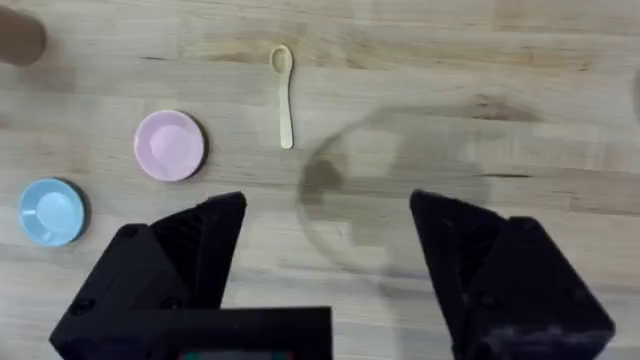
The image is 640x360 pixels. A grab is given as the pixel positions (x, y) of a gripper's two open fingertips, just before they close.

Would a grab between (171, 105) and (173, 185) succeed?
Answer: Yes

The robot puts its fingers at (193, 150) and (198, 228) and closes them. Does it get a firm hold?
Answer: No

